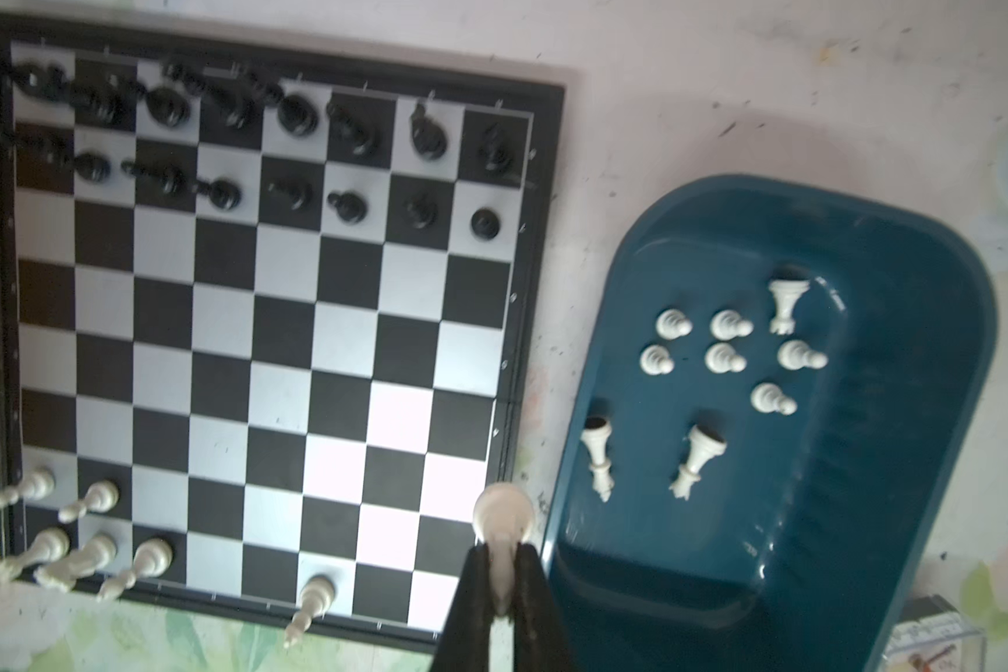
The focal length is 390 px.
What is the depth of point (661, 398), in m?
0.24
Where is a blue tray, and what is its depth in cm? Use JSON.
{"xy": [898, 312], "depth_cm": 19.6}
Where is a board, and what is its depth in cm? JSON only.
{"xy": [257, 335], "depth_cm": 22.5}
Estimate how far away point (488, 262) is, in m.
0.21
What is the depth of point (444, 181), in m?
0.21
